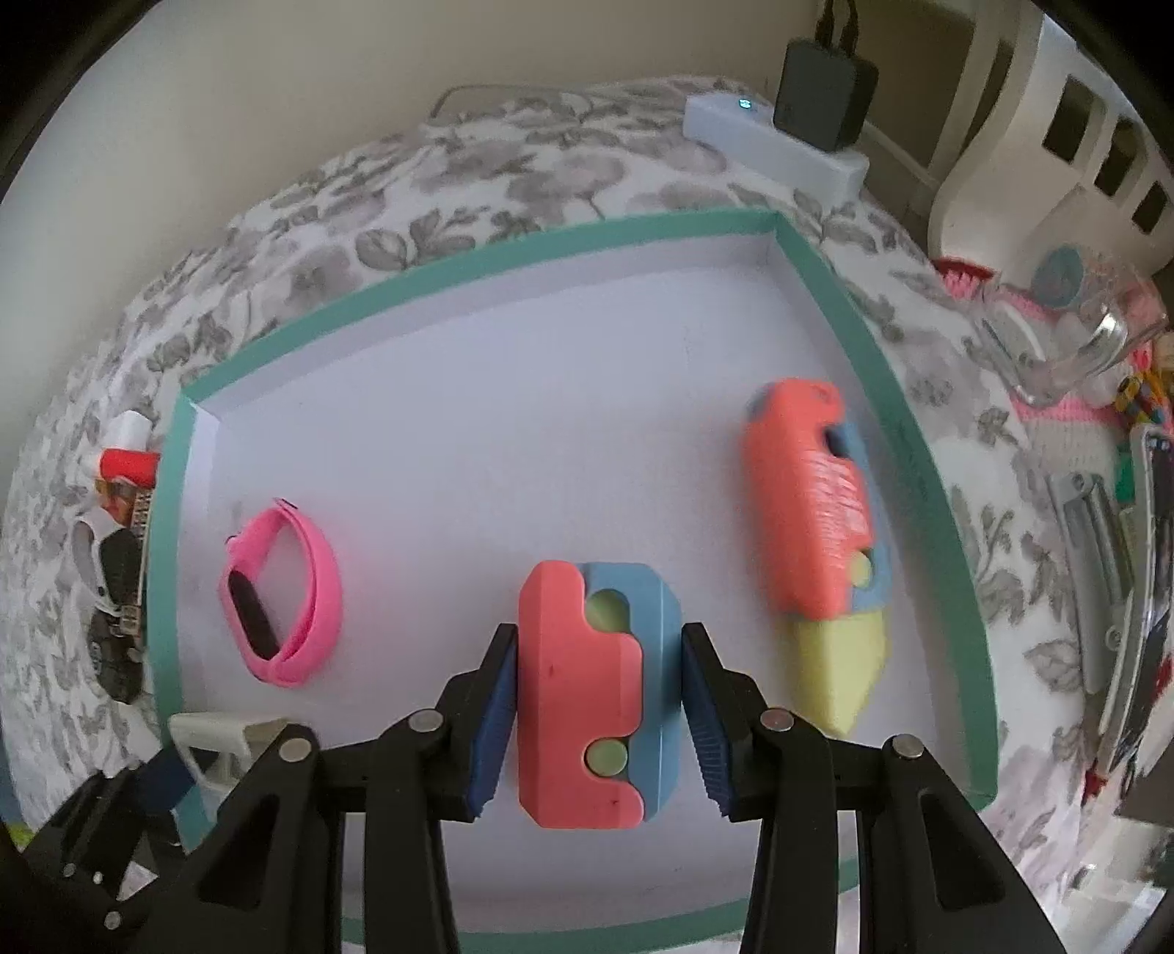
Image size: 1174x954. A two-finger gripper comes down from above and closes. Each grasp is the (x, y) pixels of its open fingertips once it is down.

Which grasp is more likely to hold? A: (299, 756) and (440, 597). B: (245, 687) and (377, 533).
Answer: B

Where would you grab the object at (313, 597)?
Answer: [[238, 666], [354, 504]]

